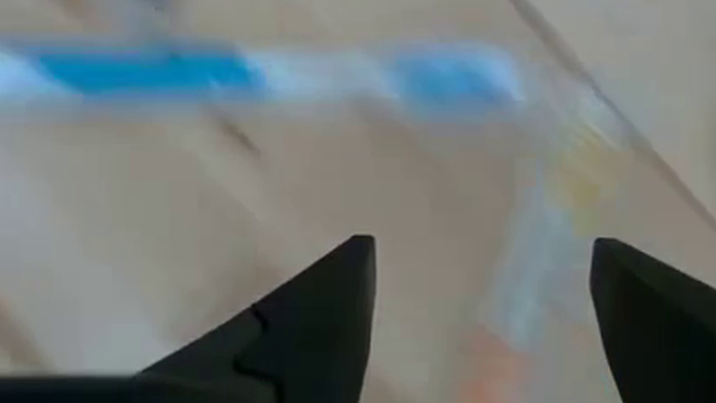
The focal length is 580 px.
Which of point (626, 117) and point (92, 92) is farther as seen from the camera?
point (92, 92)

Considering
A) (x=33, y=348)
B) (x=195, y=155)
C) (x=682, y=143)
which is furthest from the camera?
(x=33, y=348)

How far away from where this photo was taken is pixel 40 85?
16.6cm

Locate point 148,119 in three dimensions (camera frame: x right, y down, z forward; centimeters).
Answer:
(-5.5, -2.2, 16.2)

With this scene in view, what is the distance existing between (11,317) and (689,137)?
195 millimetres

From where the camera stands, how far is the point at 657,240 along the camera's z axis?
14.0 centimetres

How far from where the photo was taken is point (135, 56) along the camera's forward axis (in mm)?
158

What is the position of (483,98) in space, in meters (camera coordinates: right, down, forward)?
(0.031, -0.026, 0.141)

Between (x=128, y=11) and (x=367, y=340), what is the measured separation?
0.109 metres

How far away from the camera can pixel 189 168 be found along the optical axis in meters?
0.163

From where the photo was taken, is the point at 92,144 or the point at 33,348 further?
the point at 33,348

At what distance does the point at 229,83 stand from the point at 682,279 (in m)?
0.117

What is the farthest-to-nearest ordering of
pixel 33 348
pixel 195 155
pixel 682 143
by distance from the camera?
1. pixel 33 348
2. pixel 195 155
3. pixel 682 143

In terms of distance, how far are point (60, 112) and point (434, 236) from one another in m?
0.106

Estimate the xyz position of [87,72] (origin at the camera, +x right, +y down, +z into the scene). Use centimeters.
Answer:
(-7.1, -3.4, 16.2)

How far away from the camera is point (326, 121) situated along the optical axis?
15.1cm

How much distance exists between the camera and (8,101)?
0.170m

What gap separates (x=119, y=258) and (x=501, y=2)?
12.5 centimetres

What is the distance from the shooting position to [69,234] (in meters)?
0.176

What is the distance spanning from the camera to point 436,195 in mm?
150

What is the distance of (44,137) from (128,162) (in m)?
0.025

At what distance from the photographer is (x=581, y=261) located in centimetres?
14.6
